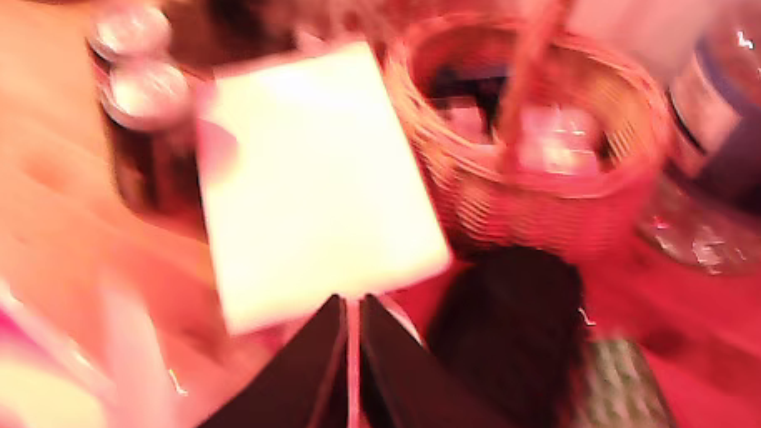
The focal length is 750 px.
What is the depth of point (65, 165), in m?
0.612
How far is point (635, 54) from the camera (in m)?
0.685
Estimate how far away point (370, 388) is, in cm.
10.7
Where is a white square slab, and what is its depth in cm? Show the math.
Position in the image: (312, 182)
Edges: (203, 210), (409, 150)
Apparent size = √((409 - 203)² + (210 - 150)²) = 215 px
Actual size ≈ 15.3 cm
Depth = focal length × actual size / apparent size = 750 × 15.3 / 215 = 53.4 cm
